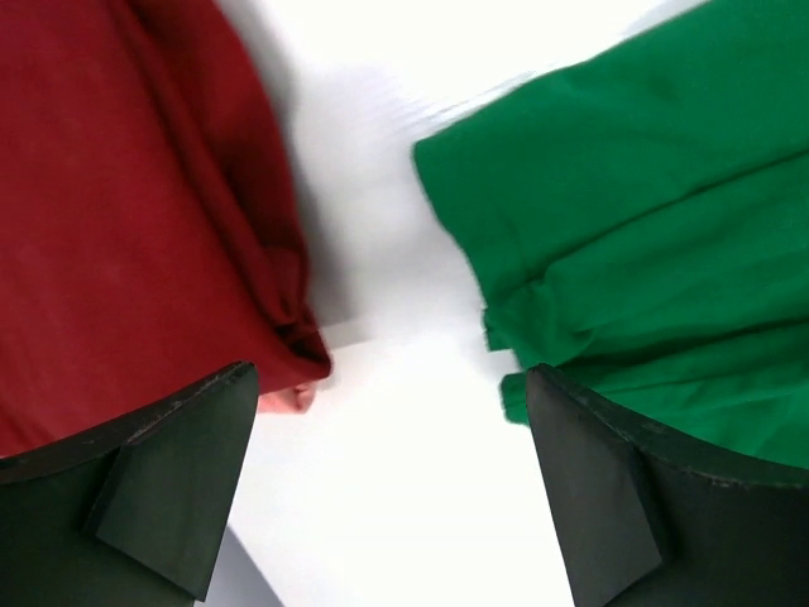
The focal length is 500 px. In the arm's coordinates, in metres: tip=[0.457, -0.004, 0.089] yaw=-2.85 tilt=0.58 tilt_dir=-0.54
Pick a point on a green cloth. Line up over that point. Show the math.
Green cloth: pixel (622, 201)
Spot straight below the gripper: (457, 284)
Offset right in the image ≈ 0.056 m
Offset up in the image ≈ 0.042 m
Image right, in the arm's axes = (cos(yaw), sin(yaw)) = (cos(-2.85), sin(-2.85)) = (-0.958, -0.287)
Image up, in the arm's axes = (-sin(yaw), cos(yaw)) = (0.287, -0.958)
Move = offset right * image right + offset up * image up = 0.056 * (-0.958, -0.287) + 0.042 * (0.287, -0.958) = (-0.042, -0.056) m
New position = tip + move = (0.457, -0.004) + (-0.042, -0.056) = (0.415, -0.060) m
Distance to move = sqrt((-0.042)^2 + (-0.056)^2) = 0.070 m
Lined up before moving (within 0.02 m)? 0.070 >= 0.02, so no
